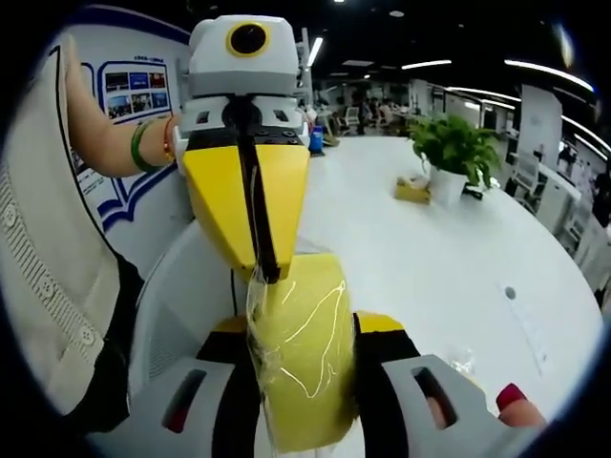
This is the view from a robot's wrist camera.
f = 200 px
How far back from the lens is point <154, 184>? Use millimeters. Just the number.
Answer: 1448
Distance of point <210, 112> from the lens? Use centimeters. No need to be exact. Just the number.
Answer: 10
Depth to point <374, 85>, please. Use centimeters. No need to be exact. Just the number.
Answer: 448
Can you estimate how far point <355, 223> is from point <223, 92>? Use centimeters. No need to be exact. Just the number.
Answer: 51
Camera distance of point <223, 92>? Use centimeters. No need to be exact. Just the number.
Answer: 11
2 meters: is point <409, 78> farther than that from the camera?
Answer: yep
